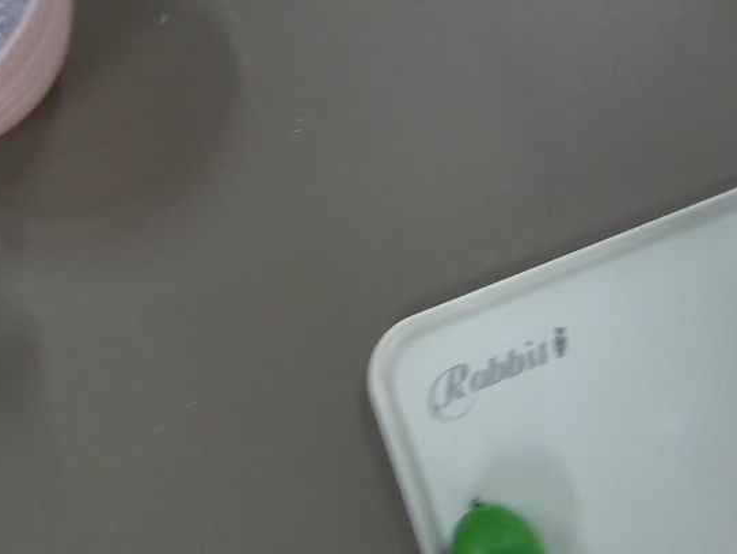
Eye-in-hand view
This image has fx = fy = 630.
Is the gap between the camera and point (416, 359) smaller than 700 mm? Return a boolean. true
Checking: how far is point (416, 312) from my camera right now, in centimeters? 38.4 cm
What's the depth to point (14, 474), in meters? 0.376 m
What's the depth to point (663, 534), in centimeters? 35.1 cm
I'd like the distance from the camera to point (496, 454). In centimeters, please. 36.0 cm
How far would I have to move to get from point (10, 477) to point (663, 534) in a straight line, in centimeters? 37.7 cm
